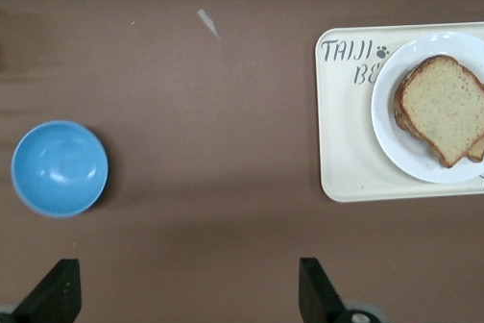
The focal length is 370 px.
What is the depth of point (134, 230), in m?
0.572
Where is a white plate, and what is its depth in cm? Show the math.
Position in the image: (410, 154)
Opposite edges: (445, 32), (445, 182)
Size in the image = 182 − 32 = 150 px
Physical size ≈ 22.9 cm
Depth = focal length × physical size / size in the image = 370 × 22.9 / 150 = 56.5 cm
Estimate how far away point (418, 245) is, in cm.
57.9
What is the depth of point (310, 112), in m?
0.574
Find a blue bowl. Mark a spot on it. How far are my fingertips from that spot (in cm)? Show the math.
Where the fingertips would meet: at (190, 266), depth ≈ 16.4 cm
Blue bowl: at (60, 163), depth ≈ 56.1 cm
Forward = object depth − fingertip depth = 56.1 − 16.4 = 39.7 cm
Right of the fingertips ≈ -22.1 cm
Down from the fingertips ≈ -0.4 cm
Total distance = √(forward² + right² + down²) = √(39.7² + (-22.1)² + (-0.4)²) = 45.4 cm
